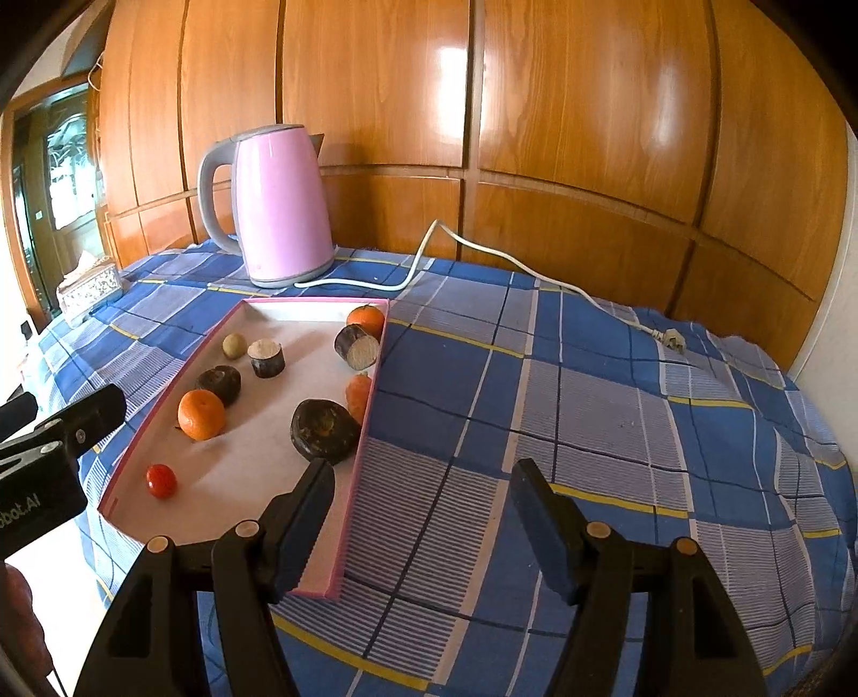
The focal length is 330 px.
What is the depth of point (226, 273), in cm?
51.2
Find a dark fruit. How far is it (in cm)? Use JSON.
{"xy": [326, 431], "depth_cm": 21.2}
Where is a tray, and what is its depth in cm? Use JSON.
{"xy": [230, 475], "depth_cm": 20.3}
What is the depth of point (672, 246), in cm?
38.3
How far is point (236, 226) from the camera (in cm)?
40.0
